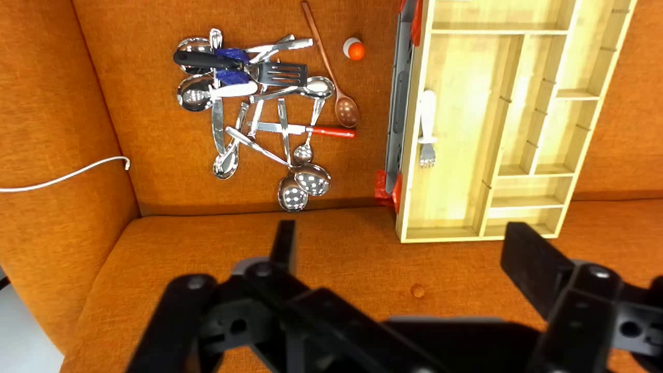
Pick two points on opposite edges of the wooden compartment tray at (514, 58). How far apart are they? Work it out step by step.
Physical size ≈ 30.2 cm
Edges: (407, 110), (593, 128)
Size in the image = √((593 - 407)² + (128 - 110)²) = 187 px
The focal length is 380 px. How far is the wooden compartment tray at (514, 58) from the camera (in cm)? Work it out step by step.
Depth = focal length · physical size / size in the image = 380 · 30.2 / 187 = 61.4 cm
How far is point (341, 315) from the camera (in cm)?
8.9
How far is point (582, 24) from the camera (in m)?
0.57
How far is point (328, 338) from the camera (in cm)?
8.3
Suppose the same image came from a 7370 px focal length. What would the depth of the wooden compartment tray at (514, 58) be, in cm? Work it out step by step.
Depth = focal length · physical size / size in the image = 7370 · 30.2 / 187 = 1190.2 cm
